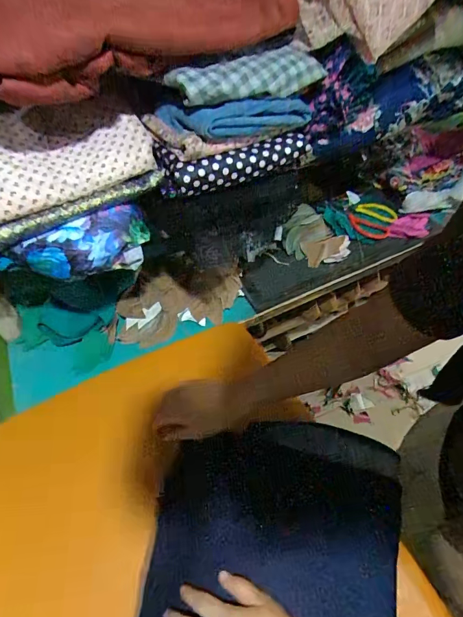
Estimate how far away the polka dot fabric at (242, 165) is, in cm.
57.7
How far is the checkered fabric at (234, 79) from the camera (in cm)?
51.1
